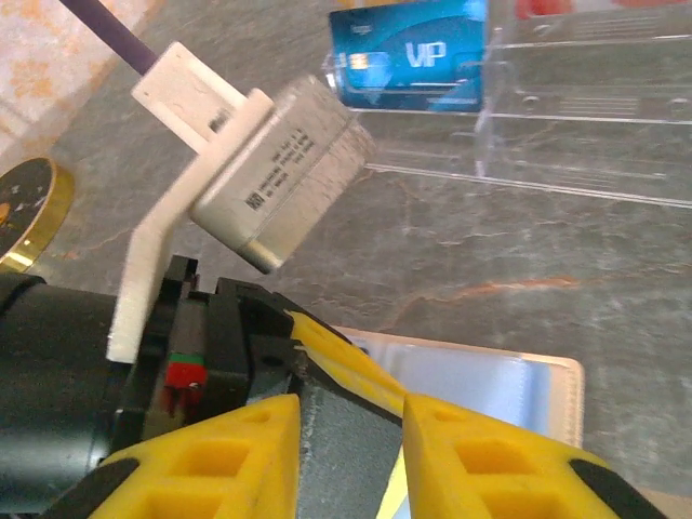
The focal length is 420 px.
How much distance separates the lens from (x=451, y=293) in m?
0.209

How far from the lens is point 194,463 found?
2.80 inches

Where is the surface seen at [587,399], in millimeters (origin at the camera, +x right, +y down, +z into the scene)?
(93, 56, 165)

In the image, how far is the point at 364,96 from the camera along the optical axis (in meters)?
0.258

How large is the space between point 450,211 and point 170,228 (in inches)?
6.69

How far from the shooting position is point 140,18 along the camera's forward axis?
638 millimetres

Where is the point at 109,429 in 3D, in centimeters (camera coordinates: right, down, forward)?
(-5.5, 4.0, 9.6)

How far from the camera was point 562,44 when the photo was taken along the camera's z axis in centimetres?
20.6

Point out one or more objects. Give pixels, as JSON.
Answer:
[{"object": "acrylic rack", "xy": [584, 120]}]

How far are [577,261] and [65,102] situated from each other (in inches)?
26.38

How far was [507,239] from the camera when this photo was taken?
21.0 cm

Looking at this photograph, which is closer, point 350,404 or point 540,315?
point 350,404

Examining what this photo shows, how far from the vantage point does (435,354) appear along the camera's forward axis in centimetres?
19.1

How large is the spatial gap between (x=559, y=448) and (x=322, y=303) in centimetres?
17.6

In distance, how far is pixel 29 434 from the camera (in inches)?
3.59

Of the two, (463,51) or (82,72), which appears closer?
(463,51)

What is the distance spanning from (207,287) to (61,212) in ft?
0.739

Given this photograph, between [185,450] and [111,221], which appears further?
[111,221]
